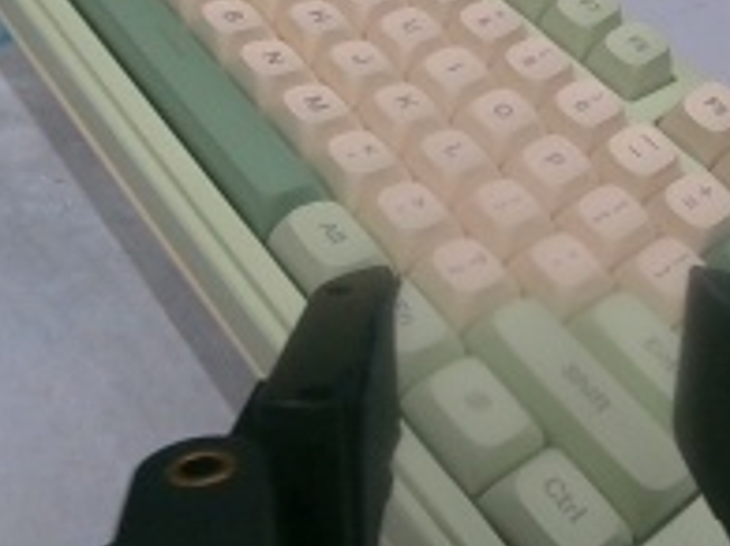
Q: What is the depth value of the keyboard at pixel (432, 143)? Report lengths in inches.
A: Maybe 7.4 in.
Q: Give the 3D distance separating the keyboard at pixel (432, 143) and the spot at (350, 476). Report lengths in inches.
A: Close to 4.8 in.
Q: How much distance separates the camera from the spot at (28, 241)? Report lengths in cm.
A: I'd estimate 19.7 cm.
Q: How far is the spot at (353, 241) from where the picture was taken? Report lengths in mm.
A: The depth is 167 mm.
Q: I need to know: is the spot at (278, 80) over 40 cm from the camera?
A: No.
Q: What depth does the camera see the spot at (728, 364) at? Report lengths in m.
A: 0.088 m from the camera.
